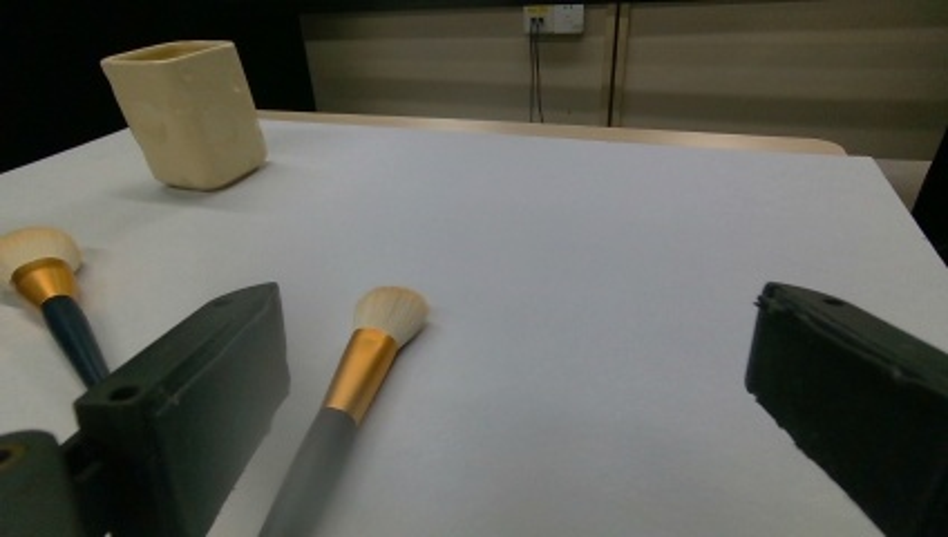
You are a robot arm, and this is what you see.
[request] To swap the places of the makeup brush seen at [390, 307] and the cup seen at [179, 81], which way in the image must the makeup brush seen at [390, 307] move, right or left? Answer in JSON.
[reply] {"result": "left"}
[request] If the gripper ignored the item closer to the image's top edge, which of the makeup brush seen at [390, 307] or the cup seen at [179, 81] would it pick? Answer in JSON.
[reply] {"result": "the makeup brush"}
[request] To centre the cup seen at [179, 81], which direction would be productive to pan, right or left? Answer in JSON.
[reply] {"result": "left"}
[request] Starting a slow downward pan at the top of the picture, which would a viewer see before the other: the makeup brush seen at [390, 307] or the cup seen at [179, 81]? Answer in JSON.
[reply] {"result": "the cup"}
